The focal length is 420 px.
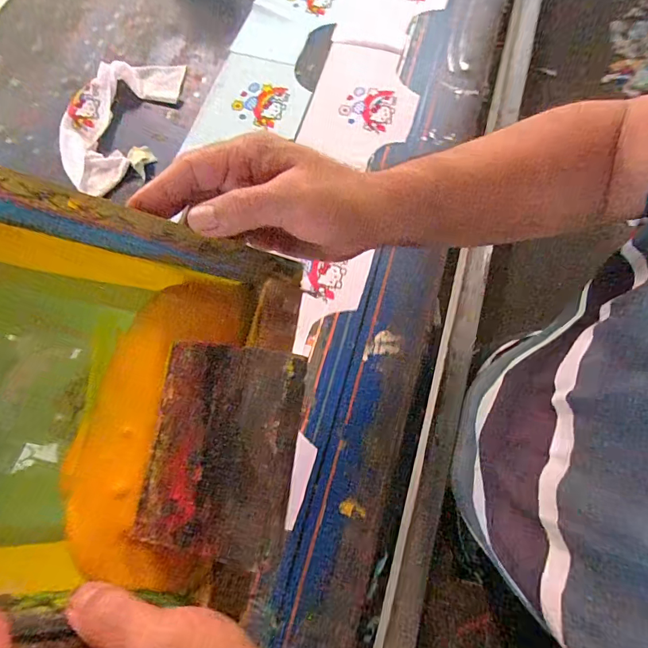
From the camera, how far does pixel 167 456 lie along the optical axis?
24.9cm

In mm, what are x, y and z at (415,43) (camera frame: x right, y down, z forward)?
(142, -433, 640)

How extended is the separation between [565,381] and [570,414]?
0.027 m

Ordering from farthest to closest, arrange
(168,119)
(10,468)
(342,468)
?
(168,119) > (342,468) > (10,468)

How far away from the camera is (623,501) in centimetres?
25.7

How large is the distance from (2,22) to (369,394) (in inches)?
33.39

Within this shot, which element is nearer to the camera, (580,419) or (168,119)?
(580,419)

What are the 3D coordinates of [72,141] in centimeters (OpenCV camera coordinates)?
(-36.6, -26.6, 61.1)

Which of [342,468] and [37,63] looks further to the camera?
[37,63]

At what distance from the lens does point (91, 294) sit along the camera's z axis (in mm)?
269

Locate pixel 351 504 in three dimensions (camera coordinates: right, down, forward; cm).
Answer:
(3.0, 19.9, 45.9)

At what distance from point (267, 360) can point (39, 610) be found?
0.176 meters

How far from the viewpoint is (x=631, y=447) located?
0.860 feet

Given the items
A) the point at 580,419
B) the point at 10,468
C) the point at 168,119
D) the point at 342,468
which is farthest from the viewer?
the point at 168,119

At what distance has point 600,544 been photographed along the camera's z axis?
0.261 m

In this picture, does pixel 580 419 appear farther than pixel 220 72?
No

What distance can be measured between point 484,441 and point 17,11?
962 millimetres

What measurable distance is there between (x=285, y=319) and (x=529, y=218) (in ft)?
0.742

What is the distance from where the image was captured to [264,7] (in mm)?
677

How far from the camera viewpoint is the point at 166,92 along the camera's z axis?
2.093 ft

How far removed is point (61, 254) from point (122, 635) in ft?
0.694

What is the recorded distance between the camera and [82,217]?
9.28 inches

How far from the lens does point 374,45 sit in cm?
64.2
